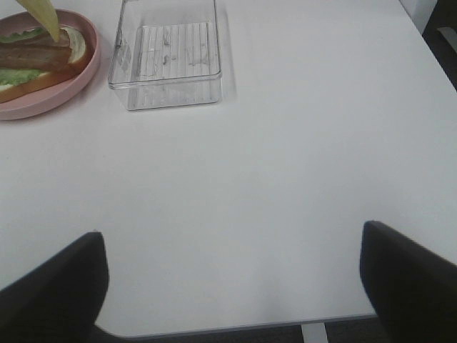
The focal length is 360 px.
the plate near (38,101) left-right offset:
22 centimetres to the left.
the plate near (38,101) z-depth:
43 centimetres.
